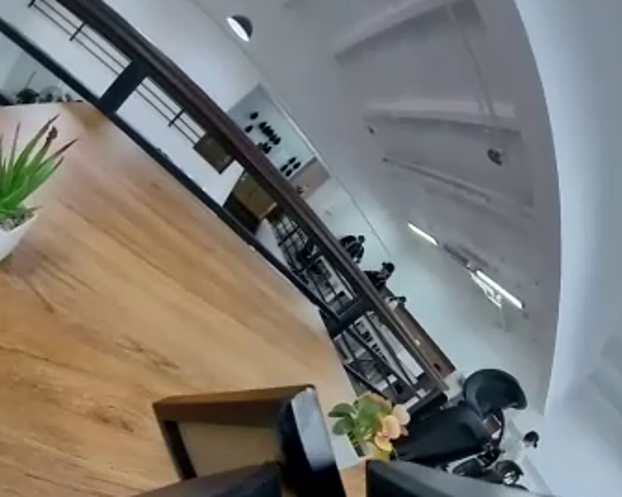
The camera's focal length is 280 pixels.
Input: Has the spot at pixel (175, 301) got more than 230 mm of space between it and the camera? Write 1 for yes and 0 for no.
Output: 1
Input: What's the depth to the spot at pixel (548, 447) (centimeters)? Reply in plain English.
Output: The range from the camera to the spot at pixel (548, 447) is 283.2 cm.
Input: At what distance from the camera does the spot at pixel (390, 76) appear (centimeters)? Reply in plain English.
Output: The spot at pixel (390, 76) is at a depth of 410.5 cm.
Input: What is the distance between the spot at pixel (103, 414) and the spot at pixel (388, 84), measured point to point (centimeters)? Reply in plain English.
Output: A straight line from the spot at pixel (103, 414) to the spot at pixel (388, 84) would be 514.8 cm long.
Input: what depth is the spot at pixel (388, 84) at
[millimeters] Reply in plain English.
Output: From the lens, the spot at pixel (388, 84) is about 4299 mm away.
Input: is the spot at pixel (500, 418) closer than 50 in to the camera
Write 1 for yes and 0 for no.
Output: 1
